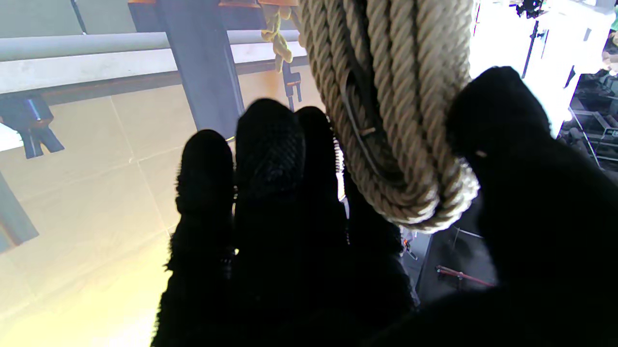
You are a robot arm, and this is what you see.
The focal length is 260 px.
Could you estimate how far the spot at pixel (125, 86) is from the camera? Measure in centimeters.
approx. 29.7 cm

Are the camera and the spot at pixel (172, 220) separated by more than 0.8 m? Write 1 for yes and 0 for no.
0

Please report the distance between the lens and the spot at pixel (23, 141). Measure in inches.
approx. 9.5 in

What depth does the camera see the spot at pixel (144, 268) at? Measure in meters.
approx. 0.339 m

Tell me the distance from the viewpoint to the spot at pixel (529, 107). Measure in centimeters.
approx. 6.7 cm

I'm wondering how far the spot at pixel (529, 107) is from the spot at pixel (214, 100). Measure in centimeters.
approx. 37.7 cm

